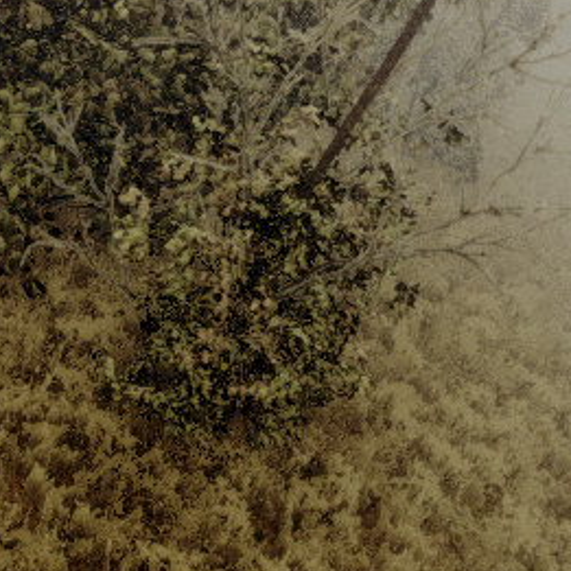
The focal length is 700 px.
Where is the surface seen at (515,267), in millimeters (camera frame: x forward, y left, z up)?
(12939, -4261, 382)

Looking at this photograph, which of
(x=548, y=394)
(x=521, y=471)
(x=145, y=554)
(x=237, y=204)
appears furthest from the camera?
(x=548, y=394)

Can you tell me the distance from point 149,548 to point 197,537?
580mm

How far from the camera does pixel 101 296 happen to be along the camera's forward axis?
779 centimetres

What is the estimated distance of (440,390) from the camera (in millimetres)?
9300

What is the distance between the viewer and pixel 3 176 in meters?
6.01

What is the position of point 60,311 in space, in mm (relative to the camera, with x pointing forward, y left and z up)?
(7434, 2366, -240)

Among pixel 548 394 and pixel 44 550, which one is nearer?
pixel 44 550

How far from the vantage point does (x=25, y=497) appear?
593cm

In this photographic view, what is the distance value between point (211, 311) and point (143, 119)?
293cm

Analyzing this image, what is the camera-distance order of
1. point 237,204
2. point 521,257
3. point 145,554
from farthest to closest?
point 521,257 → point 145,554 → point 237,204

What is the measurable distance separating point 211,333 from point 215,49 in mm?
2264

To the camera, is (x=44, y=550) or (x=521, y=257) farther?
(x=521, y=257)

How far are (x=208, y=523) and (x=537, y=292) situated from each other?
29.1 ft

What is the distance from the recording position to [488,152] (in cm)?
1905

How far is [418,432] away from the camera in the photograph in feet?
26.8

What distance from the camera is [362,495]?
7160 millimetres

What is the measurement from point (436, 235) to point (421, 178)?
2.91 meters

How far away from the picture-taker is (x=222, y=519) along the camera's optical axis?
612cm

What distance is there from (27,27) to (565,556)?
7.95m

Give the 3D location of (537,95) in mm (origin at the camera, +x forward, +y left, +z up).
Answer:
(28571, -10523, 8053)

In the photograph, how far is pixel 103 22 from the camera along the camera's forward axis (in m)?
6.68

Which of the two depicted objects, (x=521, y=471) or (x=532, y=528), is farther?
(x=521, y=471)
